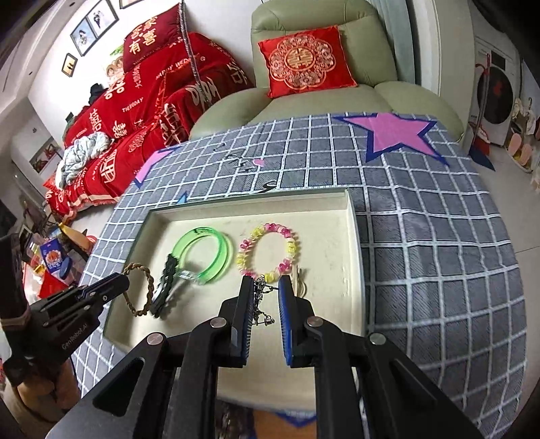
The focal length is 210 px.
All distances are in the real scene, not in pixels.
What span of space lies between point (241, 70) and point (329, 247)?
1.556 m

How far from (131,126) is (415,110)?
1.966m

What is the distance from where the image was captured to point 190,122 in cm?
81.6

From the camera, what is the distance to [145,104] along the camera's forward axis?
1240 millimetres

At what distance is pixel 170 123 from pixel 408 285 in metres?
1.039

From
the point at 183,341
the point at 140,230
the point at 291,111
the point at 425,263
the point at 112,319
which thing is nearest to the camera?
the point at 183,341

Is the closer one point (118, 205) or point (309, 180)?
point (309, 180)

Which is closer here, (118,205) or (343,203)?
(343,203)

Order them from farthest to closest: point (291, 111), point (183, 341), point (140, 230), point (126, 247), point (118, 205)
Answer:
point (291, 111) > point (118, 205) > point (126, 247) > point (140, 230) > point (183, 341)

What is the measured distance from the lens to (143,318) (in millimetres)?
221

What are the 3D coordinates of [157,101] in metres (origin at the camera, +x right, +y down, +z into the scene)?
(-0.594, -0.714, 0.874)

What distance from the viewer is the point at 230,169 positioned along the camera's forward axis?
0.345 metres

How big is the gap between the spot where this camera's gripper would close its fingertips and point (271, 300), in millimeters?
76

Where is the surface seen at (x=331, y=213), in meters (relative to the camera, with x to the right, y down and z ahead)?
(0.079, -0.020, 0.233)

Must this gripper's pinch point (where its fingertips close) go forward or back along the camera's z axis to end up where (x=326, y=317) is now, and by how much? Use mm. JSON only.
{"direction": "forward", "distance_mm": 42}

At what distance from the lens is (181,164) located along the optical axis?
0.421m

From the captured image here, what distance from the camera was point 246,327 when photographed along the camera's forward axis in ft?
0.239

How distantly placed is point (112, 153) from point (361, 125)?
1.566 m

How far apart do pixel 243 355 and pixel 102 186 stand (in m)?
1.743

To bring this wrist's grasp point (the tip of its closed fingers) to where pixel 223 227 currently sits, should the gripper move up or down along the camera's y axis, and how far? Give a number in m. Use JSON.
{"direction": "up", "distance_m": 0.041}

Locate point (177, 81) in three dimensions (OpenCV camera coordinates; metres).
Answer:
(-0.436, -0.753, 0.777)

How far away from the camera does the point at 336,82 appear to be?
26.77 inches

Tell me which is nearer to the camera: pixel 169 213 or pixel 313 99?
pixel 169 213

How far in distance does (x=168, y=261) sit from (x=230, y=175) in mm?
175

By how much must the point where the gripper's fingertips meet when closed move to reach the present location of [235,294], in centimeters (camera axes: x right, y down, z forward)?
(-3.2, 3.0, 8.0)

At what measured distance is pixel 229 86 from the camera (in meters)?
1.124

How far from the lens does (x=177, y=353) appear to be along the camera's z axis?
0.061m
